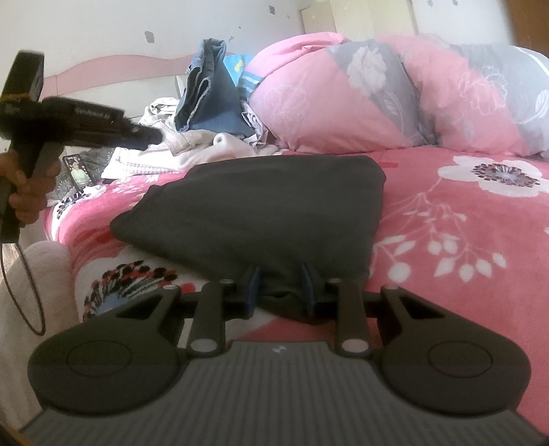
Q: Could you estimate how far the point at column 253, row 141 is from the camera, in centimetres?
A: 63.1
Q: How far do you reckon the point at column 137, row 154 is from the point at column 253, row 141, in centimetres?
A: 30.0
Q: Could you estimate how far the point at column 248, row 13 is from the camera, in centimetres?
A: 158.9
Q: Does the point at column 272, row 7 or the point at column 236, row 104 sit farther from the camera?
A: point at column 272, row 7
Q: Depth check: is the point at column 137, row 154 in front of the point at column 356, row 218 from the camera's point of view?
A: no
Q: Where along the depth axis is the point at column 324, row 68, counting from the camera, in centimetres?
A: 52.9
